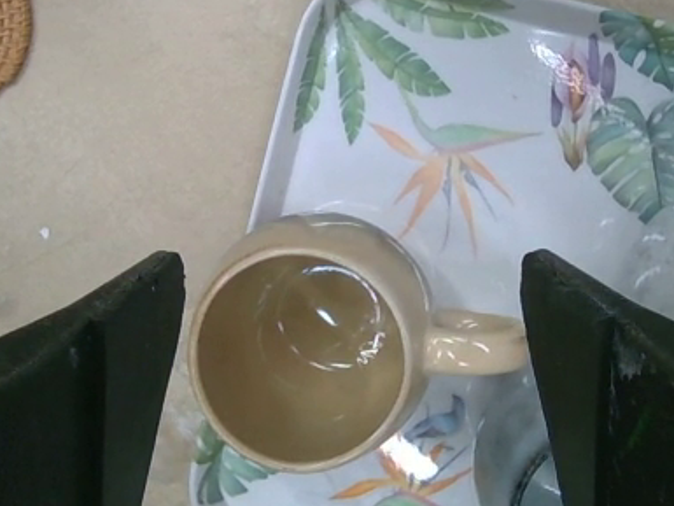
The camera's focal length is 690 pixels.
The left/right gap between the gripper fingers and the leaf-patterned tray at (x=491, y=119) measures 0.07 m right.
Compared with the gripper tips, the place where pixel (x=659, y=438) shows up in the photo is lower.
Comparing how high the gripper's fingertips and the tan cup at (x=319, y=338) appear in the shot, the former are higher.
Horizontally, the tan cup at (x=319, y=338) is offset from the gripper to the left.
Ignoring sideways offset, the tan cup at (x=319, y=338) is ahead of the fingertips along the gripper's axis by 0.07 m.
